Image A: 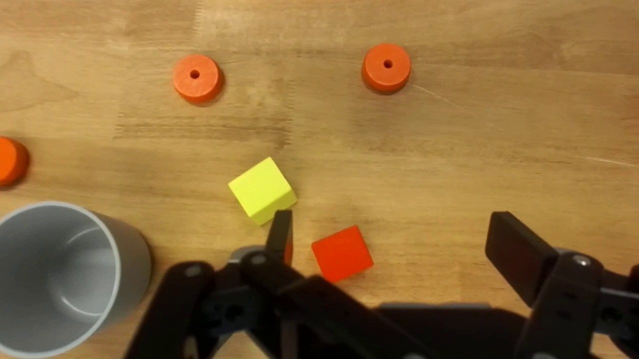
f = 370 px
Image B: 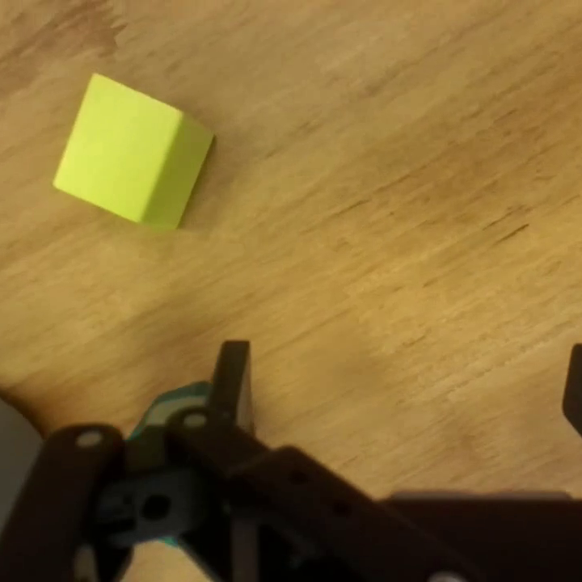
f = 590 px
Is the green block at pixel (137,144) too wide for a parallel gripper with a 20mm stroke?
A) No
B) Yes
B) Yes
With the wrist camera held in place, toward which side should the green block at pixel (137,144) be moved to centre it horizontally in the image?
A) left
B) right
B) right
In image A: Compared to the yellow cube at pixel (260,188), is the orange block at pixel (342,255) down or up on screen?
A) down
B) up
A) down
